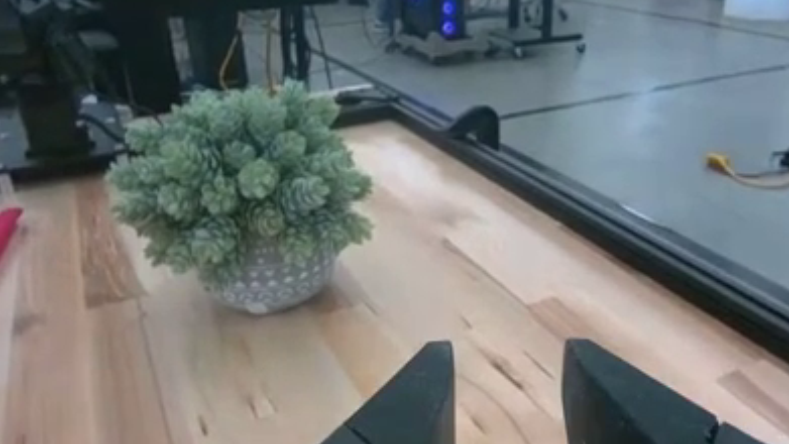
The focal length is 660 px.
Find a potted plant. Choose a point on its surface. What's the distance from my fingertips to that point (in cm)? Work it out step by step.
Where the fingertips would meet: pixel (508, 362), depth ≈ 10.9 cm
Potted plant: pixel (239, 184), depth ≈ 35.3 cm
Forward = object depth - fingertip depth = 35.3 - 10.9 = 24.4 cm
Right of the fingertips ≈ -12.2 cm
Down from the fingertips ≈ -5.4 cm
Straight-line distance = sqrt(forward^2 + right^2 + down^2) = sqrt(24.4^2 + (-12.2)^2 + (-5.4)^2) = 27.8 cm
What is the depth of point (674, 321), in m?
0.42
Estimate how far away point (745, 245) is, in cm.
225.1
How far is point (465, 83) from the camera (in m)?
4.06
